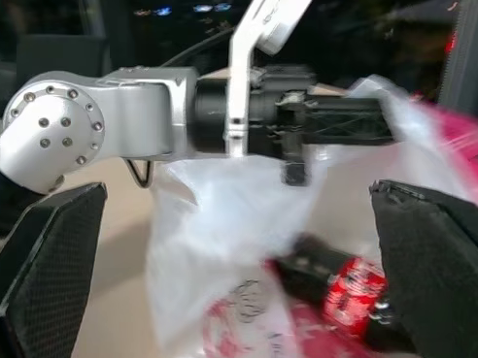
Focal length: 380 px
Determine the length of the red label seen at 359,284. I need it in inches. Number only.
2
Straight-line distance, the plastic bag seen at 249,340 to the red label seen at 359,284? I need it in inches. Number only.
3
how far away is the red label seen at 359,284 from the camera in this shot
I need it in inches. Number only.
10
